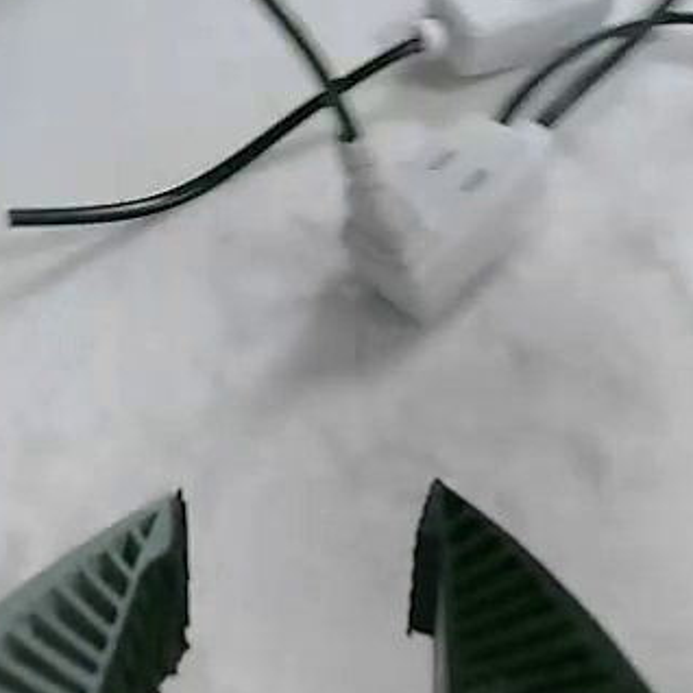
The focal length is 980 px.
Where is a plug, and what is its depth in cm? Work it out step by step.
Pixel: (436, 216)
Opposite edges: (344, 225), (529, 216)
Apparent size = √((529 - 344)² + (225 - 216)²) = 185 px
Actual size ≈ 4.7 cm
Distance = focal length · actual size / apparent size = 980 · 4.7 / 185 = 24.9 cm
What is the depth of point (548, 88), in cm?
27.6
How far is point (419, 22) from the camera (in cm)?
27.2
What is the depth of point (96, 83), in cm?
31.6
